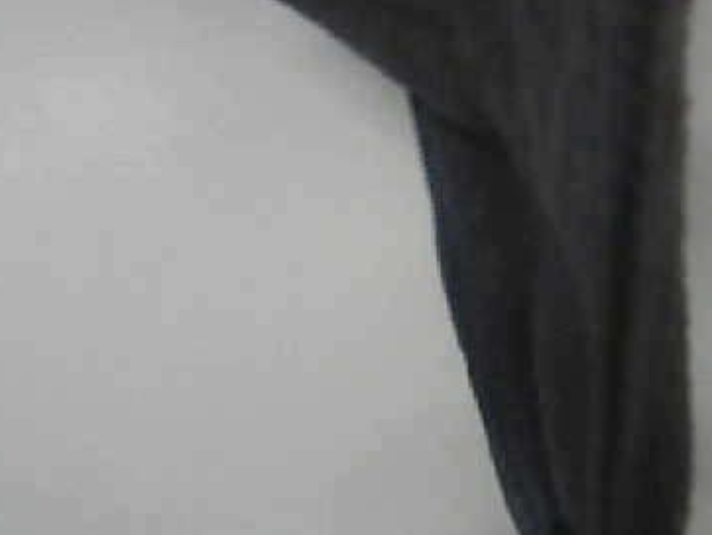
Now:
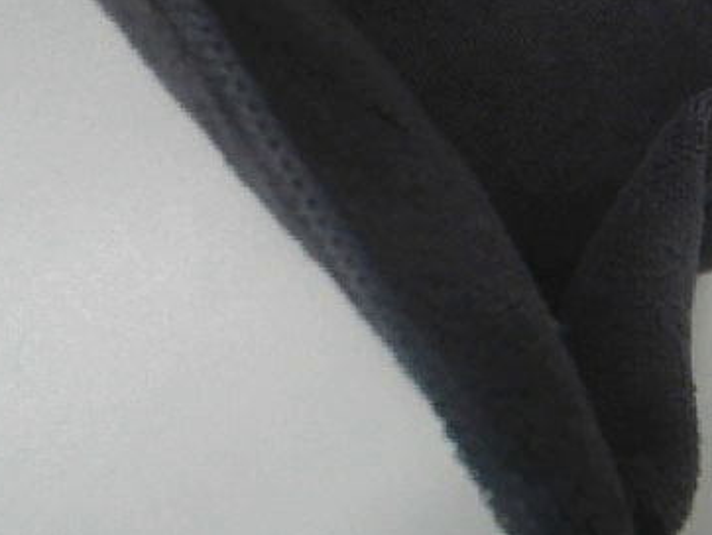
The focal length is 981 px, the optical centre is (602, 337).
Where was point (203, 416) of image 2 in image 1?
[27, 483]
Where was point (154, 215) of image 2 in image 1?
[21, 360]
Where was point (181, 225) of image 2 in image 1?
[37, 368]
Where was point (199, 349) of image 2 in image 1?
[33, 444]
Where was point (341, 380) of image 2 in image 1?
[118, 477]
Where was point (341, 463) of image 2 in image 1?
[107, 526]
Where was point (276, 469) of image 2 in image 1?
[66, 522]
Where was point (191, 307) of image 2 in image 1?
[33, 418]
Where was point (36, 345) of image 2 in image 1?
out of view
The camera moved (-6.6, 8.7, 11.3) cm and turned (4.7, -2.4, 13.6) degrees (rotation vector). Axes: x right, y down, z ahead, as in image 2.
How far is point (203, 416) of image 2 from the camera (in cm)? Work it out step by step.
Match in image 1: (27, 483)
Lens distortion: too large to triangulate
Estimated depth ≈ 16.9 cm
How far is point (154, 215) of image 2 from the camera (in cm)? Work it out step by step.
Match in image 1: (21, 360)
Lens distortion: too large to triangulate
Estimated depth ≈ 17.0 cm
